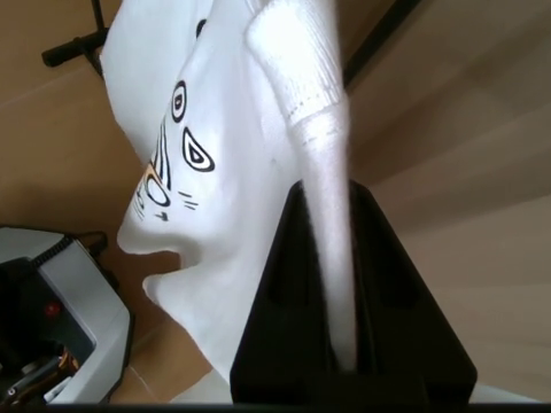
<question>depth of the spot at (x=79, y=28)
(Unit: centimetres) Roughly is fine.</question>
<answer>118 centimetres</answer>
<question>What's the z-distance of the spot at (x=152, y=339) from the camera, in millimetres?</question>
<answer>1077 millimetres</answer>
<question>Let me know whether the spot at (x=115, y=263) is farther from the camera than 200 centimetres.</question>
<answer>No</answer>
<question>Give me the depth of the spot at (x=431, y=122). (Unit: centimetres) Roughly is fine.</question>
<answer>74 centimetres</answer>
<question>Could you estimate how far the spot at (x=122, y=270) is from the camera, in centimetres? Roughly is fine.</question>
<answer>109 centimetres</answer>
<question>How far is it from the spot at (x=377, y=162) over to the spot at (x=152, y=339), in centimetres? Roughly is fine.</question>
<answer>81 centimetres</answer>
